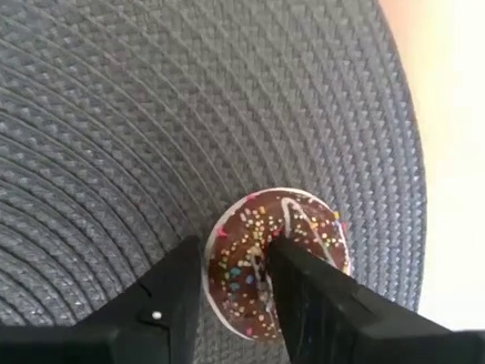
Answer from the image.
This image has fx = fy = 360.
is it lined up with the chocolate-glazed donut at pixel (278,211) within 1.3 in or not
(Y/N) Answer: Y
